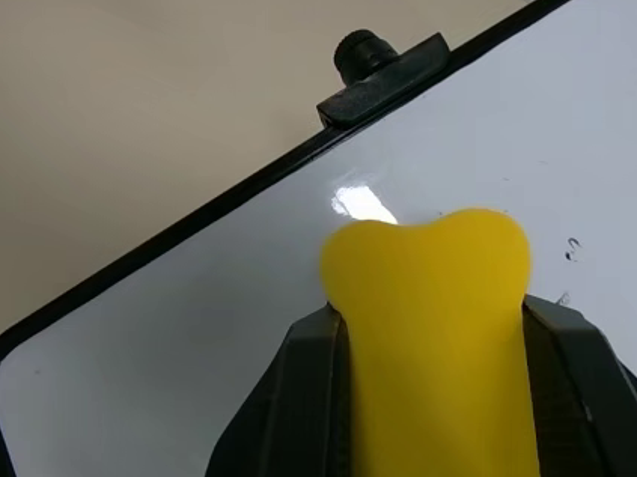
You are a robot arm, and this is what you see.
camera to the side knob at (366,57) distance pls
4.8 inches
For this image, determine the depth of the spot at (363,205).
4.4 inches
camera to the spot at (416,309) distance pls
3.5 inches
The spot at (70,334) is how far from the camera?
4.4 inches
